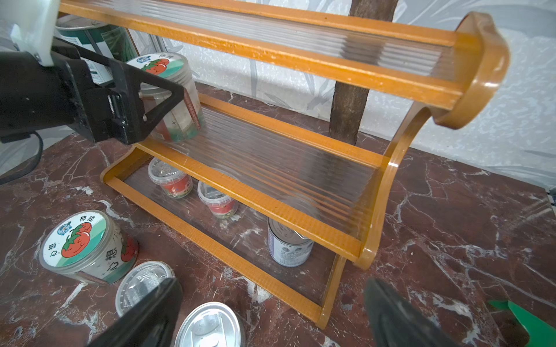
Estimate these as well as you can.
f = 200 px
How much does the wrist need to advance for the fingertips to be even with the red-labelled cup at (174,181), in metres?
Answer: around 0.242 metres
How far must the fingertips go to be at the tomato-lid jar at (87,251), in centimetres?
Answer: around 30.3 centimetres
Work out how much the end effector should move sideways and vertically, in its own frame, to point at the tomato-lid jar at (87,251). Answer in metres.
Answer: left 0.249 metres, down 0.115 metres
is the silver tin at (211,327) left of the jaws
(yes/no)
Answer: yes
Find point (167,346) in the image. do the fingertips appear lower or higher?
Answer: higher
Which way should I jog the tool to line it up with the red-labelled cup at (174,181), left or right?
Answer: left
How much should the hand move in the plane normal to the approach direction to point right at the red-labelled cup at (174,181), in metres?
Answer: left 0.175 metres, down 0.077 metres
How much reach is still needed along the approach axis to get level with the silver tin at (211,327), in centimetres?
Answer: around 7.1 centimetres
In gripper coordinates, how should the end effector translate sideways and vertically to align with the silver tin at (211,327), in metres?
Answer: left 0.074 metres, down 0.170 metres
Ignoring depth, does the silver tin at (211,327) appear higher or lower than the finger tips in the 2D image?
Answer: lower
